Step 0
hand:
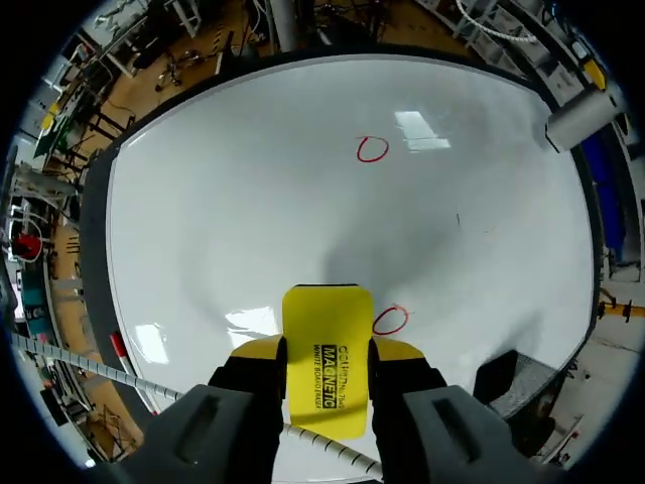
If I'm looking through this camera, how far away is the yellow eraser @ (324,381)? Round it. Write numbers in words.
Nine centimetres

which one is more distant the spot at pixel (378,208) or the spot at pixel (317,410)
The spot at pixel (378,208)

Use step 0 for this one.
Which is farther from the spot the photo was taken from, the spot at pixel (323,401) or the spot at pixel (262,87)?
The spot at pixel (262,87)

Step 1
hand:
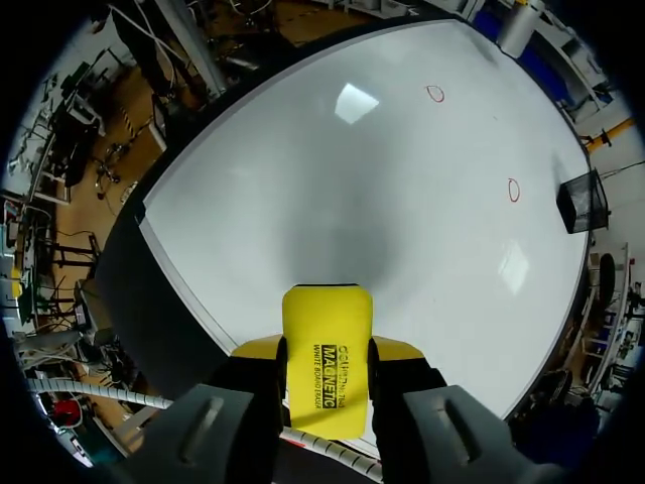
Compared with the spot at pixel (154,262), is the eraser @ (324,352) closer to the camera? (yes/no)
Yes

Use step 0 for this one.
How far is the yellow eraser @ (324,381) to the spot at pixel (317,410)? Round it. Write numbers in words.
Two centimetres

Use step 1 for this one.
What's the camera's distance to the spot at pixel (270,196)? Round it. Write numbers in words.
Nineteen centimetres

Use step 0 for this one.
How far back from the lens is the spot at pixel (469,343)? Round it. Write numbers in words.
Seventeen centimetres

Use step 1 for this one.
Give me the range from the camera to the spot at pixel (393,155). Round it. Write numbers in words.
Nineteen centimetres

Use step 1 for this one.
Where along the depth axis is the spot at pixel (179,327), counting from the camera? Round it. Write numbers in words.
Seventeen centimetres

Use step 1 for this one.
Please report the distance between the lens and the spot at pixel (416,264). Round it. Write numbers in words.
Eighteen centimetres

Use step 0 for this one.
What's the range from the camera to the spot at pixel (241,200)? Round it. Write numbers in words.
Eighteen centimetres

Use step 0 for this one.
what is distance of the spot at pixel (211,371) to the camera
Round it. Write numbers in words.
Eighteen centimetres

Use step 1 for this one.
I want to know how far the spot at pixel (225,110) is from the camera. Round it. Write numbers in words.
Twenty centimetres

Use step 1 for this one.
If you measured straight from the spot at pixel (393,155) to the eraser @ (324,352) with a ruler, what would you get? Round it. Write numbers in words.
Eighteen centimetres

